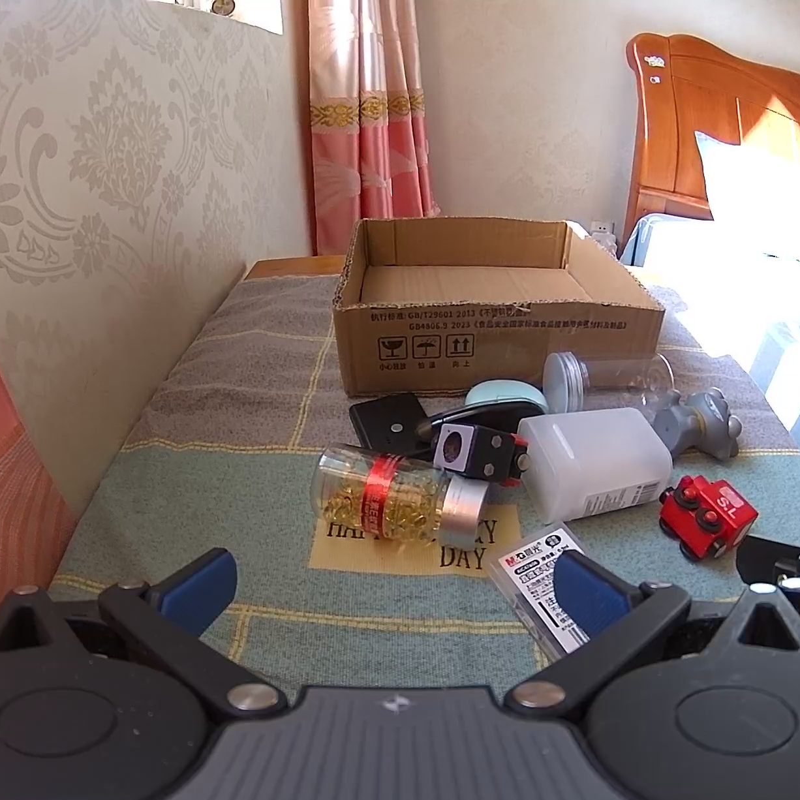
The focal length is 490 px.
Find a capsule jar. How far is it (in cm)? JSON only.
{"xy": [394, 496], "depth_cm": 24.6}
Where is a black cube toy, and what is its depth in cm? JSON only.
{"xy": [476, 450], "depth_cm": 25.3}
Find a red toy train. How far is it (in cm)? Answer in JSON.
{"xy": [707, 515], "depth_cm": 23.3}
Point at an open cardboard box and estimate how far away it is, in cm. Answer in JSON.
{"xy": [498, 346], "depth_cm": 34.2}
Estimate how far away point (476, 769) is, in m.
0.05
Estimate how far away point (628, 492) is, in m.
0.26
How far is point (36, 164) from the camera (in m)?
0.20
